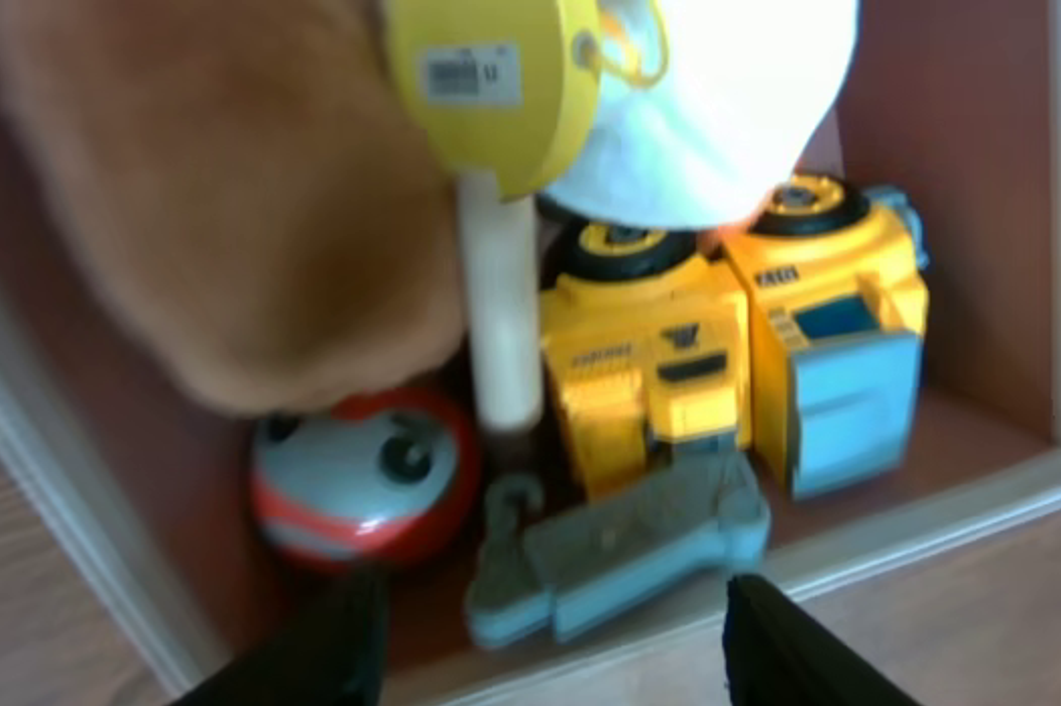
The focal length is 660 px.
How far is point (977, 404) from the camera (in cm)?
16.4
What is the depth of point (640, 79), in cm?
11.4
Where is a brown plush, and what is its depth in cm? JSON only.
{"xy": [245, 182], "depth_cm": 10.9}
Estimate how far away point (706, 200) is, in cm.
13.6
